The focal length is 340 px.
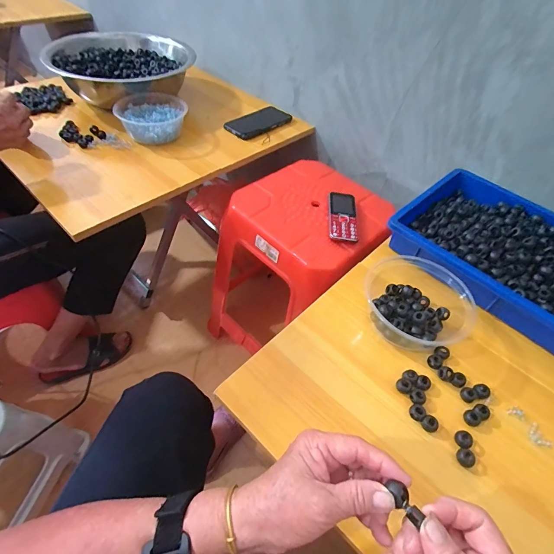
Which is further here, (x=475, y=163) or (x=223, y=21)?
(x=223, y=21)

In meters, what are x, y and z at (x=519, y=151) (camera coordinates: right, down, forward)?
(0.407, -0.211, 0.567)

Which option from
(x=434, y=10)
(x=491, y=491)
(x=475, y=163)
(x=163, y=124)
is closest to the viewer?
(x=491, y=491)

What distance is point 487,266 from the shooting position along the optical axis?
1.556 feet

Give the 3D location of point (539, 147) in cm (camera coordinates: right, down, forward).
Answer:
(42.5, -20.9, 54.7)

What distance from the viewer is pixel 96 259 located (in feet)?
2.572

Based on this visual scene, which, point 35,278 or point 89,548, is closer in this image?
point 89,548

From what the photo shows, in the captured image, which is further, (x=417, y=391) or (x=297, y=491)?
(x=417, y=391)

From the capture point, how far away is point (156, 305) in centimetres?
105.8

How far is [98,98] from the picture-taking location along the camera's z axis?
2.579 feet

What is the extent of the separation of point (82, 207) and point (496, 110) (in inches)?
28.27

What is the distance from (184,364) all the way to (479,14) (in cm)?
97.6

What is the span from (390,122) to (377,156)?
0.080 m

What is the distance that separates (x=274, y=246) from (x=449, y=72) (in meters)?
0.426

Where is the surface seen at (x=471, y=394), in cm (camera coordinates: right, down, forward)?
(22.8, 13.8, 39.5)

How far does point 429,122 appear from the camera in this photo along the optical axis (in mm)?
648

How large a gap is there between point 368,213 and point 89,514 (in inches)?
23.97

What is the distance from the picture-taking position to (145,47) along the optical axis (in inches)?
34.05

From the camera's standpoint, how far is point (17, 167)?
0.685m

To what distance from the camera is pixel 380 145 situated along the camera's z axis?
0.739m

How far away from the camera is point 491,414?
0.393 meters

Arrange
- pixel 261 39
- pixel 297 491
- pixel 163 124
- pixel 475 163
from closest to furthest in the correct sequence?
pixel 297 491 < pixel 475 163 < pixel 163 124 < pixel 261 39

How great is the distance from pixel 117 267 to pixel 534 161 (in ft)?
2.853
